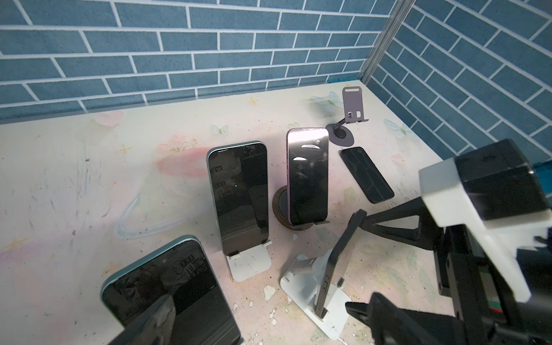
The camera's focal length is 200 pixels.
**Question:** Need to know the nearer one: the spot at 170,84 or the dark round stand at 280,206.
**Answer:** dark round stand at 280,206

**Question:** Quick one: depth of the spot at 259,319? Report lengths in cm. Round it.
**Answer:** 27

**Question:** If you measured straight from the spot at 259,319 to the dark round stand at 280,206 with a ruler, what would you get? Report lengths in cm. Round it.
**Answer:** 17

